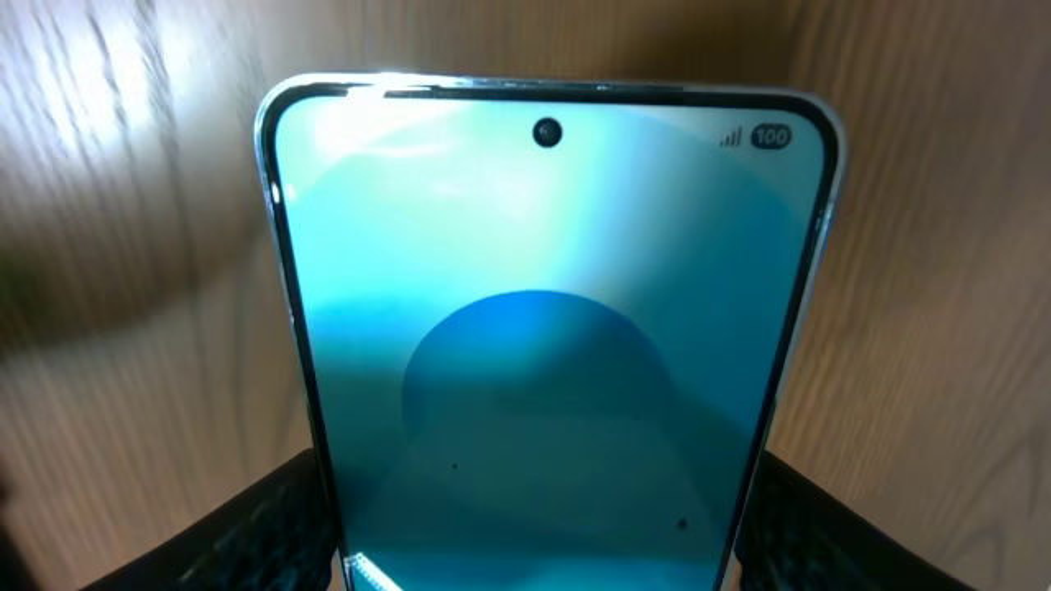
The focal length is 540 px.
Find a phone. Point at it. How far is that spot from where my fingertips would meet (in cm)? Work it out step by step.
Where the fingertips would meet: at (524, 485), depth ≈ 9.5 cm
Phone: at (549, 237), depth ≈ 7.1 cm
Ahead = object depth - fingertip depth = 7.1 - 9.5 = -2.4 cm
Right of the fingertips ≈ 0.4 cm
Down from the fingertips ≈ -4.2 cm
Distance = √(ahead² + right² + down²) = √((-2.4)² + 0.4² + (-4.2)²) = 4.9 cm
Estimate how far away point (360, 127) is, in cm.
6.6
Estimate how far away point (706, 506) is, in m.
0.087
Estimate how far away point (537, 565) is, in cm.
9.3
